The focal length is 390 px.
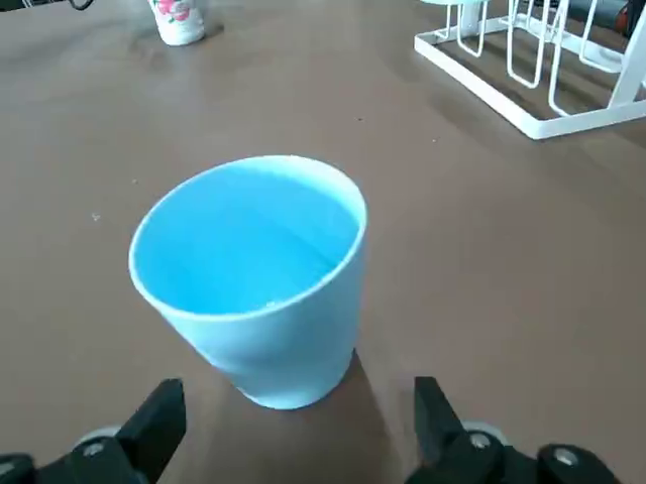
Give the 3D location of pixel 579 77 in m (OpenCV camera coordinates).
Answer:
(0.225, -0.147, 0.342)

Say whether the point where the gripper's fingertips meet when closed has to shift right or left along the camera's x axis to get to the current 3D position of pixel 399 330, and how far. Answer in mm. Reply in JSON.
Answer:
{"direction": "right", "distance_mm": 44}

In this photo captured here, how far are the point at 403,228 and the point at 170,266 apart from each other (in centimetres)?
13.9

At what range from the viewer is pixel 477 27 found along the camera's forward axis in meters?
0.422

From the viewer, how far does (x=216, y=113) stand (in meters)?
0.379

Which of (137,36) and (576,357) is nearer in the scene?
(576,357)

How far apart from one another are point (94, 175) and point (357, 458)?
0.301 m

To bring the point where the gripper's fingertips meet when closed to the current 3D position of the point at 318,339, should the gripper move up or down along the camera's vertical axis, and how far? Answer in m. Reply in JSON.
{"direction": "up", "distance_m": 0.024}

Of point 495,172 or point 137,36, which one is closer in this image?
point 495,172

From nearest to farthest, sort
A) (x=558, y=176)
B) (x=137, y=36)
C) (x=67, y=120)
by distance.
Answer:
(x=558, y=176)
(x=67, y=120)
(x=137, y=36)

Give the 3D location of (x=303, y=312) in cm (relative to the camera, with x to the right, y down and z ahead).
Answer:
(-0.6, 1.9, 10.9)

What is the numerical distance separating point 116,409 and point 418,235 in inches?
6.96

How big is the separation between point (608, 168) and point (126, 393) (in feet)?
1.006

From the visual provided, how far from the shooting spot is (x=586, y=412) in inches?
5.88

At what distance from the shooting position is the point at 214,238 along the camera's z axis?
161 millimetres

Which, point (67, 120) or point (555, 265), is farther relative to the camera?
point (67, 120)

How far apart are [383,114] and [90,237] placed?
0.248m

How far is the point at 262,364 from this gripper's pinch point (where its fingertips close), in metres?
0.036

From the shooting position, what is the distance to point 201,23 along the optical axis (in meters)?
0.552

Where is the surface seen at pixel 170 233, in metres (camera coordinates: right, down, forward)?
(-0.057, -0.004, 0.145)

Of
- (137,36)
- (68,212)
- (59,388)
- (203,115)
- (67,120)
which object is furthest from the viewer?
(137,36)

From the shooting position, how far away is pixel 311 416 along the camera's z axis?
16.1 cm

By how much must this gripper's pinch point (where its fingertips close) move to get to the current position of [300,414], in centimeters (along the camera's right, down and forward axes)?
(-0.1, 1.7, 0.7)

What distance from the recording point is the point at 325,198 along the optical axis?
0.487 ft

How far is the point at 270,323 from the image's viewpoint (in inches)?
4.21

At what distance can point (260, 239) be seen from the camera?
0.170 m

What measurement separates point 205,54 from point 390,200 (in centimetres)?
39.1
